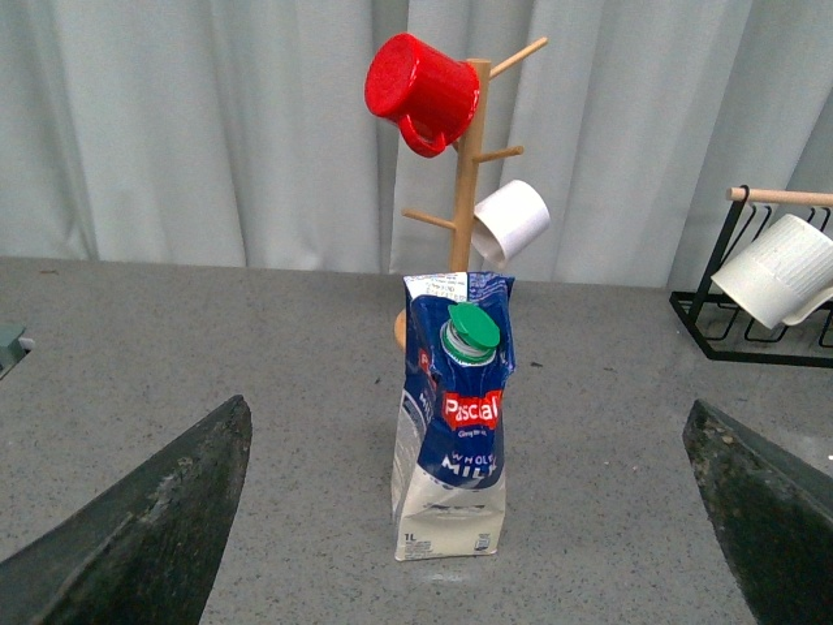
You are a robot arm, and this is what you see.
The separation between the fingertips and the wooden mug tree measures 16.2 inches.
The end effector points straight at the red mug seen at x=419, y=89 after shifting 0.3 inches left and 0.9 inches up.
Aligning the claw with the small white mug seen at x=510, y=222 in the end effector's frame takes 3.3 inches right and 4.2 inches down.
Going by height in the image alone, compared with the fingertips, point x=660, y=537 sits lower.
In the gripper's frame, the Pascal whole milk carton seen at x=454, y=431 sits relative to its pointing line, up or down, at 4.8 inches down.
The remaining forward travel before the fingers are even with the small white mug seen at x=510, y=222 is 16.4 inches.
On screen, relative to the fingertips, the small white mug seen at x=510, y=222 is higher.
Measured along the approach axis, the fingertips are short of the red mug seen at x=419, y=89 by 13.9 inches.
